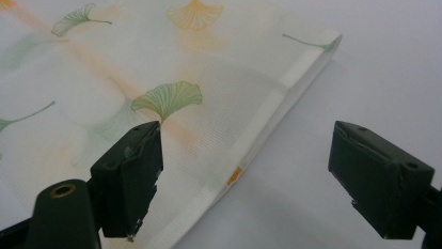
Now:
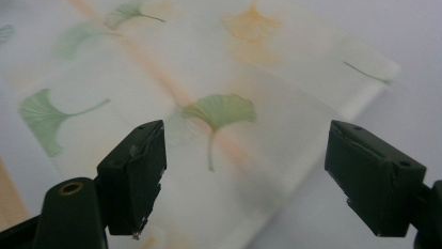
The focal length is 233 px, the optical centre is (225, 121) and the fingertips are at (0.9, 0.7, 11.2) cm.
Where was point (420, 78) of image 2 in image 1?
[361, 43]
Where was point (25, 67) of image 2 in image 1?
out of view
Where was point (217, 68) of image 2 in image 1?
[164, 60]
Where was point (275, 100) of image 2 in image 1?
[222, 81]
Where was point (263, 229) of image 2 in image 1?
[212, 205]
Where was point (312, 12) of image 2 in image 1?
out of view
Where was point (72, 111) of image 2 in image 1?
[15, 117]
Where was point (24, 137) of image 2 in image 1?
out of view
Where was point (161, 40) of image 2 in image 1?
[108, 40]
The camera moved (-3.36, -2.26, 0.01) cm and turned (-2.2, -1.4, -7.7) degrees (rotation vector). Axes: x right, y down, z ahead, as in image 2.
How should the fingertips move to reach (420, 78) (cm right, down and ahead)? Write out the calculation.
In image 1: (361, 43)
Lens distortion: small
With the camera's turn undone = (361, 43) rotated by (2.2, 1.4, 7.7) degrees = (381, 52)
Shift in x = 381 - 420 = -39 px
Pixels from centre = 381 - 225 = 156 px
Depth = (focal length × move right - pixels from centre × move ahead) / shift = (233 × (-3.36) - 156 × 0.01) / (-39) = (-782.88 - 1.56) / (-39) = -784.44 / (-39) = 20.1 cm
Right of the camera ≈ 17.0 cm
Down from the camera ≈ -3.8 cm
Offset = (right, down, depth) - fingertips = (17.0, -3.8, 20.1) - (0.9, 0.7, 11.2) = (16.1, -4.5, 8.9) cm
Would the fingertips close on that exact spot? no
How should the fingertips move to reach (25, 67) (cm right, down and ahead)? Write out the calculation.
In image 1: out of view, so can't triangulate
Depth by eye ≈ 19.7 cm
Right of the camera ≈ -17.2 cm
Down from the camera ≈ -4.6 cm
Offset = (right, down, depth) - fingertips = (-17.2, -4.6, 19.7) - (0.9, 0.7, 11.2) = (-18.1, -5.3, 8.5) cm
Would the fingertips close on that exact spot? no
